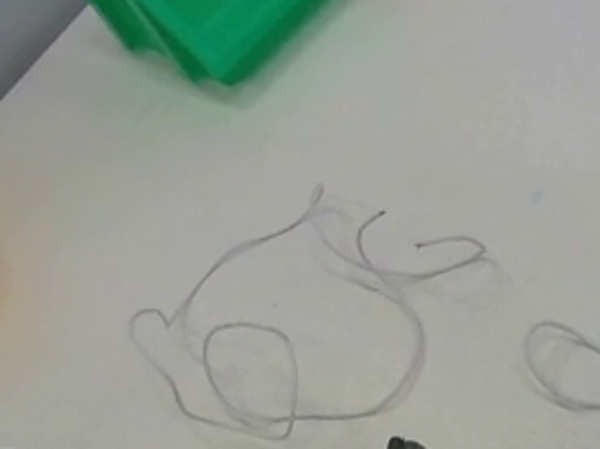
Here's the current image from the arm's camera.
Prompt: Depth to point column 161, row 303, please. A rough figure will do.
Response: About 44cm from the camera.

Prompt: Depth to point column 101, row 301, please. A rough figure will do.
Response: About 47cm from the camera.

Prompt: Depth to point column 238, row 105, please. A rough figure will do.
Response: About 53cm from the camera.

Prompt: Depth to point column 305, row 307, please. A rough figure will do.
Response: About 40cm from the camera.

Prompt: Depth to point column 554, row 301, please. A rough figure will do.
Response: About 34cm from the camera.

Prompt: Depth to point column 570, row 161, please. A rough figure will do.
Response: About 38cm from the camera.

